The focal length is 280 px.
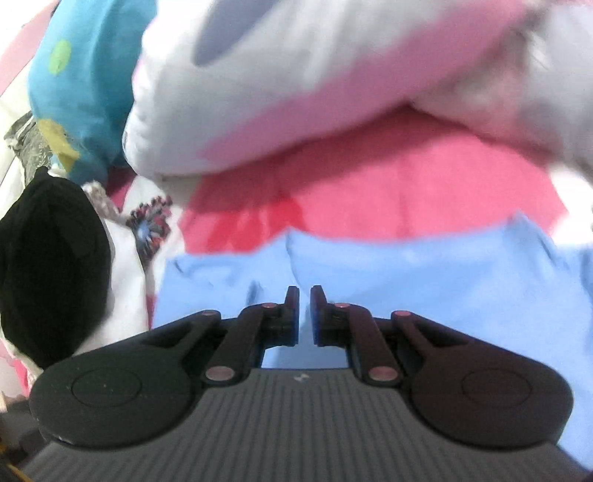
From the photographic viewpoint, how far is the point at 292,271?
0.774 feet

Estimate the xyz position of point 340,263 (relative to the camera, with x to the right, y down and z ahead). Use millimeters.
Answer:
(31, 21, 223)

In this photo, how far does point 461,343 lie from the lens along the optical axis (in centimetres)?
6.6

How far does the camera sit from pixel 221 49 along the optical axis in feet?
0.416

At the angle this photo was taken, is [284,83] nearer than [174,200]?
Yes

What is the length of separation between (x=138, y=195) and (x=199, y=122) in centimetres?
30.1

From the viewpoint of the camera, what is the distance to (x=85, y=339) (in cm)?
26.0

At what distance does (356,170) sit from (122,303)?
0.306m

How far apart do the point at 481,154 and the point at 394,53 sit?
5.28 inches

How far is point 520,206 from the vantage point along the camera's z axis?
180 millimetres

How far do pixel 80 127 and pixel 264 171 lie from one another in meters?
0.291

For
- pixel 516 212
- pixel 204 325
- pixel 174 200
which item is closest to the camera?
pixel 204 325

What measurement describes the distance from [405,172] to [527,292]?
0.500ft

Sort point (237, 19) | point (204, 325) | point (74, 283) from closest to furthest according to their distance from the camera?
point (204, 325) < point (237, 19) < point (74, 283)

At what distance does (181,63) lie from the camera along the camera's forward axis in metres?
0.130

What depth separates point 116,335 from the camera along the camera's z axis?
270mm

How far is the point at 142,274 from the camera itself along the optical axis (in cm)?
28.5

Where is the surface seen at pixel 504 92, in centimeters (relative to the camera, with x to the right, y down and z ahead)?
(15.4, -11.2, 14.7)

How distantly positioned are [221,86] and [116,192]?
404mm

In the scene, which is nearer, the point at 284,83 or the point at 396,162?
the point at 284,83

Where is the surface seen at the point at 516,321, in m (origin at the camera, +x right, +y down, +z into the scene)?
(0.154, 0.060, 0.148)

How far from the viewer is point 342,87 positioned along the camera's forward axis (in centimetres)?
15.2

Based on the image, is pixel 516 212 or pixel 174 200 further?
pixel 174 200
